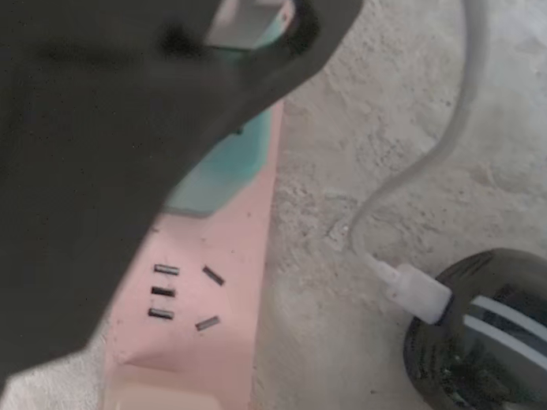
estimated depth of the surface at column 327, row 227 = 21 centimeters
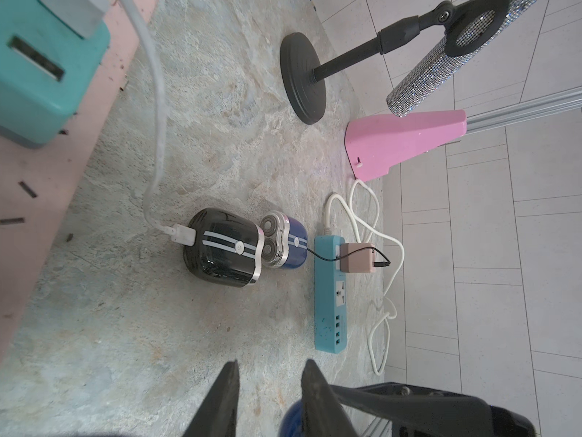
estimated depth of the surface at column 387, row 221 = 80 centimeters
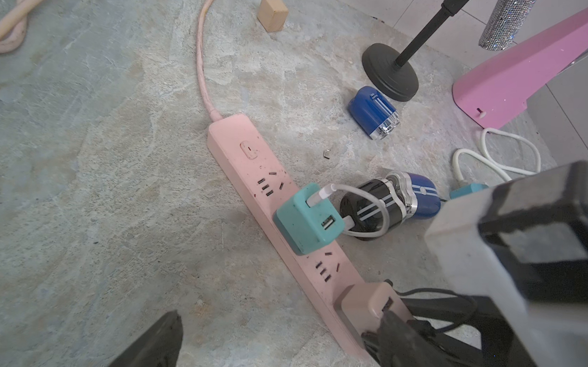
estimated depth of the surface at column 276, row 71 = 32 centimeters
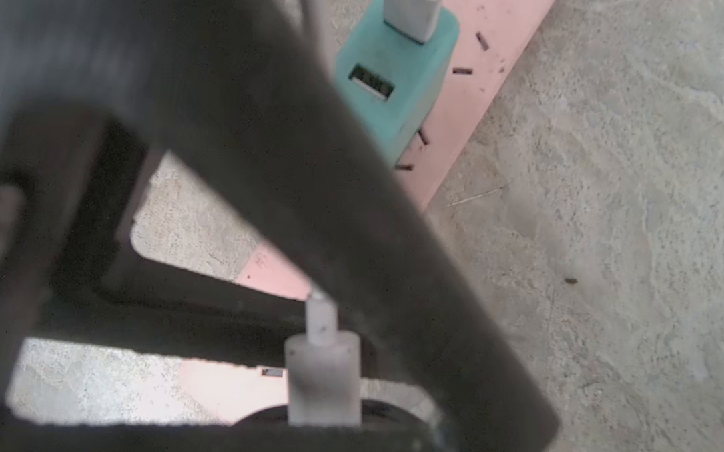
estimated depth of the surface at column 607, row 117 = 21 centimeters
